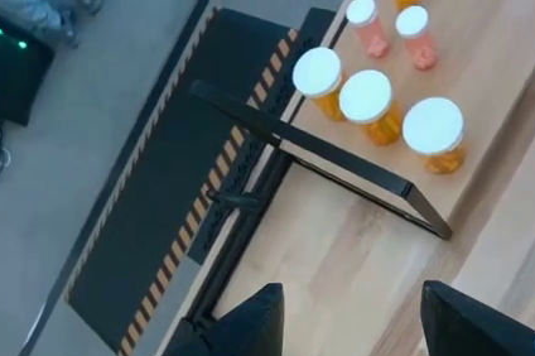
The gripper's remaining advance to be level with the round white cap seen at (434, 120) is 0.225 meters.
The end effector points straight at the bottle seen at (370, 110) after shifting 0.035 meters to the right and 0.033 meters up.
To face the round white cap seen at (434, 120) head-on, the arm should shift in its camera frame up.
